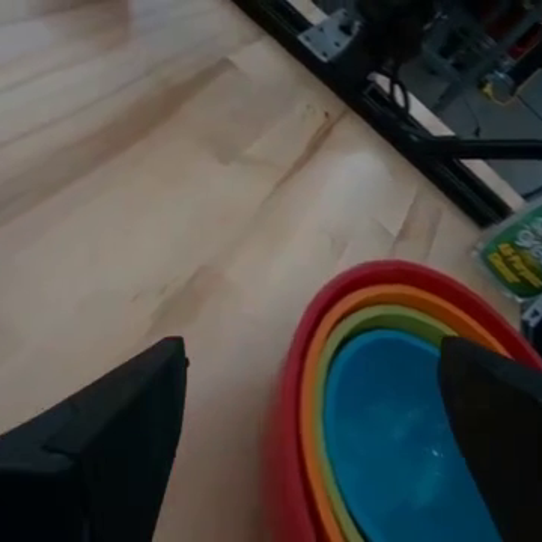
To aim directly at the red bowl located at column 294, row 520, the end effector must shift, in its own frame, down.
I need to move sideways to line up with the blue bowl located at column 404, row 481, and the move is 7.4 centimeters right.
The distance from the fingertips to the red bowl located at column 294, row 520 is 13.0 centimeters.
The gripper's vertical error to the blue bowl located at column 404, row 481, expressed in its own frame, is 18.3 centimeters down.
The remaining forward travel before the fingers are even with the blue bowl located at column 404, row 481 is 16.0 centimeters.
